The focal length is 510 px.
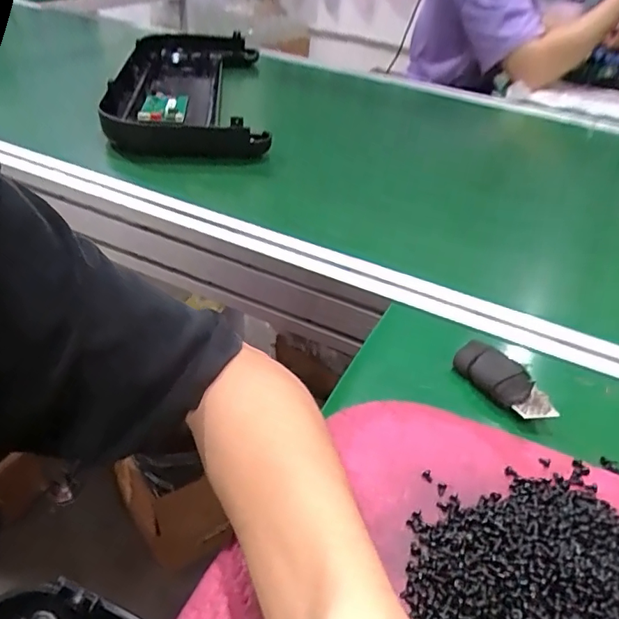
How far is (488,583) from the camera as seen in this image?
23.4 centimetres

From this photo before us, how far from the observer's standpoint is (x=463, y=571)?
24.1 centimetres

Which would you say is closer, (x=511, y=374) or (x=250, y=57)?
(x=511, y=374)

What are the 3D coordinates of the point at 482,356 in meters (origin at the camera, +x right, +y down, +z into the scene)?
(0.120, 0.033, 0.356)

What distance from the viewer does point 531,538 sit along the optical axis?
251 mm

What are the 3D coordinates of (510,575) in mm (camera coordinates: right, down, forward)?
(92, 122, 235)

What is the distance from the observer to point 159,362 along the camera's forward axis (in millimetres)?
268

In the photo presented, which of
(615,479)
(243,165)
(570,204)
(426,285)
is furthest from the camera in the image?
(570,204)

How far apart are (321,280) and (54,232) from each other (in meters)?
0.247

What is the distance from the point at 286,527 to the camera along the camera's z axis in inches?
7.35

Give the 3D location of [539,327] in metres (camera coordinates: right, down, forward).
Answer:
(0.185, 0.014, 0.415)

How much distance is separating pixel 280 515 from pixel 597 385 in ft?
0.911

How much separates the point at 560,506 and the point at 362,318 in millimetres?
233

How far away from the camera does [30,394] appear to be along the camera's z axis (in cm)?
25.6

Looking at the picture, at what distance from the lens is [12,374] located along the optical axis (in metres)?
0.248

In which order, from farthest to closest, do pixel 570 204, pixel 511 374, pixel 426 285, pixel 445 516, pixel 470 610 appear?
pixel 570 204
pixel 426 285
pixel 511 374
pixel 445 516
pixel 470 610

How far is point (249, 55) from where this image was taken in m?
1.010

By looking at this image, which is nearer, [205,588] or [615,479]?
[205,588]

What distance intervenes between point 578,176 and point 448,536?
0.767m

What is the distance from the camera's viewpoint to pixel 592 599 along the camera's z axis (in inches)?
8.81

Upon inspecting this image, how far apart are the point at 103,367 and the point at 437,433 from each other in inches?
7.73

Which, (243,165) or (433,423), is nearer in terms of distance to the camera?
(433,423)

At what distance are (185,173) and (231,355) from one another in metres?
0.370
